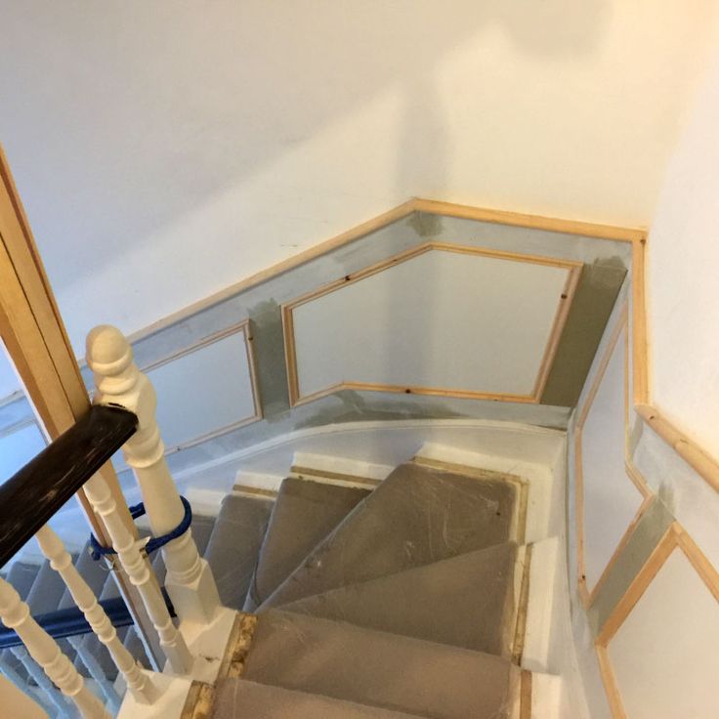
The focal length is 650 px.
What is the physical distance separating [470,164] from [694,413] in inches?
34.6

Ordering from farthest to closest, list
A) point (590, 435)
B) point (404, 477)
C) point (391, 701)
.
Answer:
1. point (404, 477)
2. point (590, 435)
3. point (391, 701)

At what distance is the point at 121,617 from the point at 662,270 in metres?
1.54

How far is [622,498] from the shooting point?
148 cm

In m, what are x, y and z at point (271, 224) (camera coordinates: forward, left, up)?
(1.97, 0.27, 0.41)

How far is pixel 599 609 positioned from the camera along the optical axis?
1530 millimetres

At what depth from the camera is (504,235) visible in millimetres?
1844

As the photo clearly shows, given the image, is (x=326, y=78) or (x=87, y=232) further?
(x=87, y=232)

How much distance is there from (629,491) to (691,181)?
0.70 m

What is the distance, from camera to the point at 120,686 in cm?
225

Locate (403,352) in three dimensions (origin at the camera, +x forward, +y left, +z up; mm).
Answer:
(2213, -150, 25)

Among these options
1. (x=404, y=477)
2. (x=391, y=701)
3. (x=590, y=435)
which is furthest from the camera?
(x=404, y=477)

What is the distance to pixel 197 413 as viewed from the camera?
8.39 feet

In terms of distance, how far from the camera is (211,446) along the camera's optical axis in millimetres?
2697

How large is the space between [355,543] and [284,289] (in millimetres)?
928

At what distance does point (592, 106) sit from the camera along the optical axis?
158 centimetres

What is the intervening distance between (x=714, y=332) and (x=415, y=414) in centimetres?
136

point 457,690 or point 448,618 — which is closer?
point 457,690

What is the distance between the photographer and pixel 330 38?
158 centimetres

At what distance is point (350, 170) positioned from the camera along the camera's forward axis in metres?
1.82

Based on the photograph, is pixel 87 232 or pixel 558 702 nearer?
pixel 558 702

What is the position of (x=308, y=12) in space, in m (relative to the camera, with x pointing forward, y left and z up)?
(1.55, 0.12, 0.82)

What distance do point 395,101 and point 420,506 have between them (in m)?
1.41
